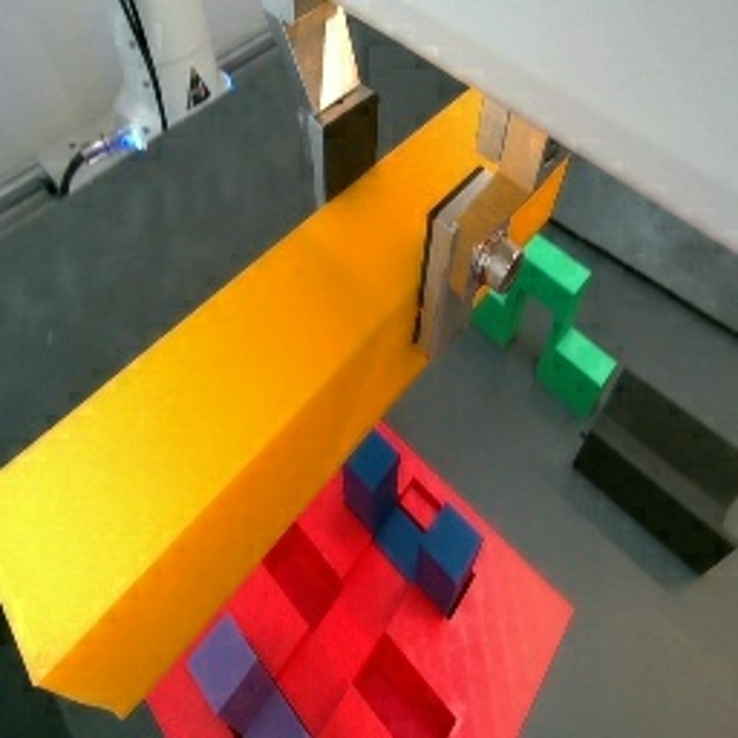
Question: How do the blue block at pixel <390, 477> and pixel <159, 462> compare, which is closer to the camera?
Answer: Going with pixel <159, 462>.

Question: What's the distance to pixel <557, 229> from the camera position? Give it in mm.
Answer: 588 millimeters.

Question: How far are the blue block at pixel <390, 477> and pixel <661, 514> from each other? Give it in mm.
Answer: Around 241 millimeters.

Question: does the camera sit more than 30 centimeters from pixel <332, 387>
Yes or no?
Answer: no

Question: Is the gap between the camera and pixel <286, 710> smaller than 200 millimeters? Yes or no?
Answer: no

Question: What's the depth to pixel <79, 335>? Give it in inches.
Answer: Depth: 15.1 inches.

